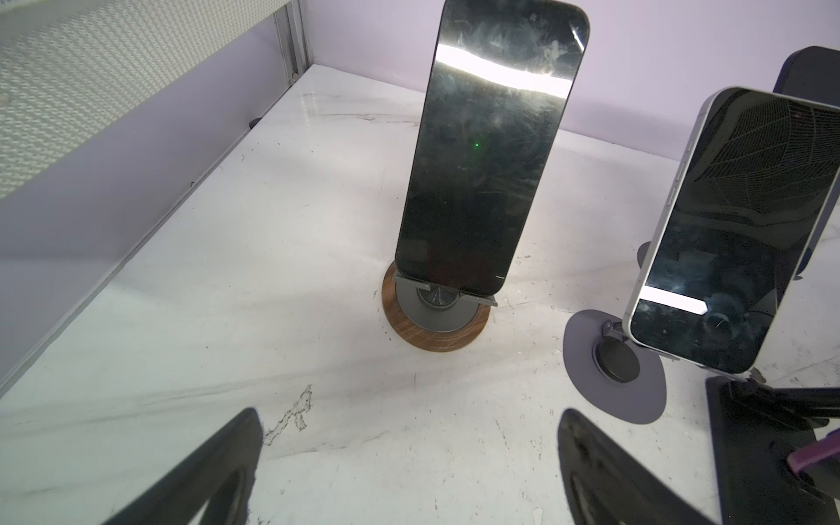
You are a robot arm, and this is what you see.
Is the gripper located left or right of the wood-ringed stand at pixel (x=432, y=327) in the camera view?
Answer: Left
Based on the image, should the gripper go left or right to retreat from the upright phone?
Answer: Left
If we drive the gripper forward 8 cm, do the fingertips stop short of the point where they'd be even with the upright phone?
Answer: Yes
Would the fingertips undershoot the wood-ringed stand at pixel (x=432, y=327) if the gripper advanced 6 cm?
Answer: Yes
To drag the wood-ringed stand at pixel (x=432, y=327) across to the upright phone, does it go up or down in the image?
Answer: Up
